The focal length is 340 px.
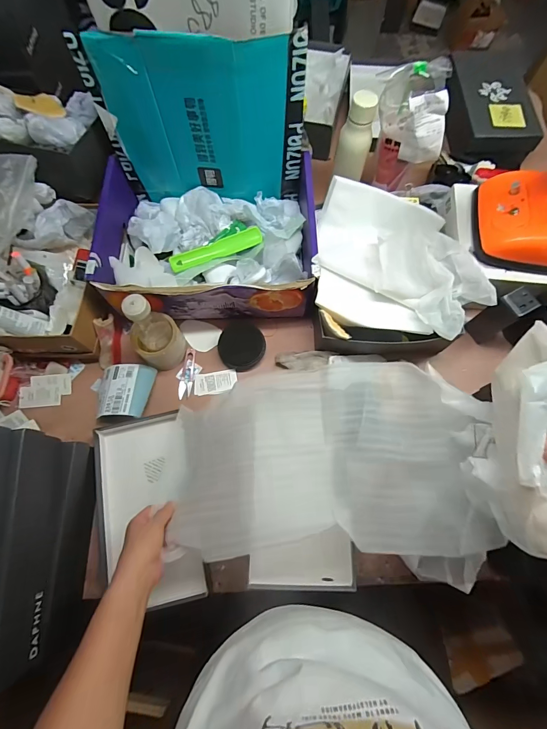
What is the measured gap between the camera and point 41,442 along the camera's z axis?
50.2cm

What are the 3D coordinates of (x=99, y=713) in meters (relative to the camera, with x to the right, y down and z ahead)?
(-0.161, 0.323, 0.314)

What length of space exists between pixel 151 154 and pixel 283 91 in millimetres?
283

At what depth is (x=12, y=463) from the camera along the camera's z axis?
1.489ft

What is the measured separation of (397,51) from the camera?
1.990 metres

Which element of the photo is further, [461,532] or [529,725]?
[529,725]

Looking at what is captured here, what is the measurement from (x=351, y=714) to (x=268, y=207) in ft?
2.437

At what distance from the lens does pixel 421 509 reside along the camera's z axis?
1.517 ft

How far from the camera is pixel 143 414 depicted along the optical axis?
0.637m

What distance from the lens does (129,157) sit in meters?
0.669

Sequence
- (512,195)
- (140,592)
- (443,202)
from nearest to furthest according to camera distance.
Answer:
1. (140,592)
2. (512,195)
3. (443,202)

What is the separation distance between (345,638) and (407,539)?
14.6 cm

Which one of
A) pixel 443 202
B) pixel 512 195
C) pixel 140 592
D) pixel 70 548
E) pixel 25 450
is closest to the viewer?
pixel 140 592

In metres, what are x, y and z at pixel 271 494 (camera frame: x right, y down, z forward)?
(-0.003, 0.191, 0.500)

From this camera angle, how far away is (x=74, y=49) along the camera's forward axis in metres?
0.517

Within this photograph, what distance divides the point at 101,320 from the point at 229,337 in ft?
0.823

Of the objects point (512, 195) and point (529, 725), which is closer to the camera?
point (512, 195)

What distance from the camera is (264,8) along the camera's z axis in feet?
1.495

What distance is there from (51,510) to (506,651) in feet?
3.354

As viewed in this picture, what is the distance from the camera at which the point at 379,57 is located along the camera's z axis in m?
2.024

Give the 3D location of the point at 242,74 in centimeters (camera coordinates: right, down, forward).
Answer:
(-4.7, -44.1, 51.5)

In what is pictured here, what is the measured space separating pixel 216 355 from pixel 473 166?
71.3cm

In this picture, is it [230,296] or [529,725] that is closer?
[230,296]
